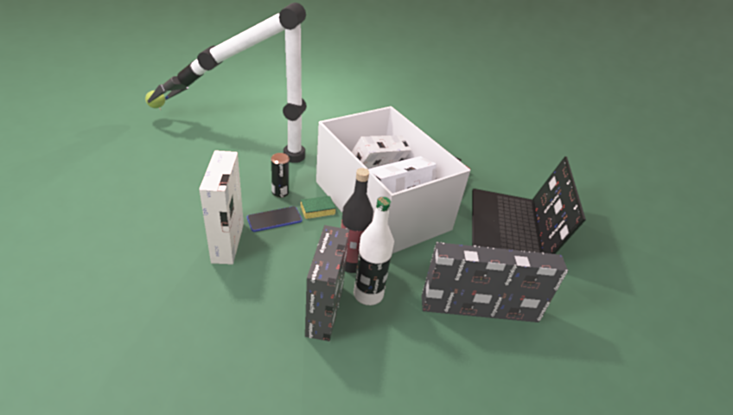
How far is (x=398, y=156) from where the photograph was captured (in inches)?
56.62

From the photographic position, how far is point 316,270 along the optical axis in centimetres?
94.5

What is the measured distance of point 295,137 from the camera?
4.994 ft

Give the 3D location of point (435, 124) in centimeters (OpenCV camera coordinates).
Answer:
(27.8, -33.4, 187.7)

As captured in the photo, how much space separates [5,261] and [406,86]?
1613 millimetres

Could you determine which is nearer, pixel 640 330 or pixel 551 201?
pixel 640 330

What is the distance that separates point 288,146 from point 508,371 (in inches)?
38.01

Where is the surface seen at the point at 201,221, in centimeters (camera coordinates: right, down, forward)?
(-46.4, 4.0, 130.7)

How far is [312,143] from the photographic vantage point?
167.4 cm

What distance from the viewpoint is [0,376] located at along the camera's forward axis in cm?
91.4

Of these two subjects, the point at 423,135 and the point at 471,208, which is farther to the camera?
the point at 471,208

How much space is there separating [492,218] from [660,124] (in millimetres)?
1227

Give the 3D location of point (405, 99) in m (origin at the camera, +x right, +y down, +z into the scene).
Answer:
(0.171, -0.468, 2.021)

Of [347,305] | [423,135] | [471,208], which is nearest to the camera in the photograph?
[347,305]

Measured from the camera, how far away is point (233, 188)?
1147mm

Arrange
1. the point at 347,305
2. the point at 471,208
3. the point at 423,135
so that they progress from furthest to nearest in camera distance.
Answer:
the point at 471,208 > the point at 423,135 > the point at 347,305

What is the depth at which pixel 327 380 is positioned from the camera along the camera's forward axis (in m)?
0.980

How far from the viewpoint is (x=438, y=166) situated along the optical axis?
1357 mm

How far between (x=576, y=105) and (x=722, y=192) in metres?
0.701

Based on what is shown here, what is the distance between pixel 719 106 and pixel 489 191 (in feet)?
5.362

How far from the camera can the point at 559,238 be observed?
1.268 m

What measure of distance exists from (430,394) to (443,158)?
64.3 cm
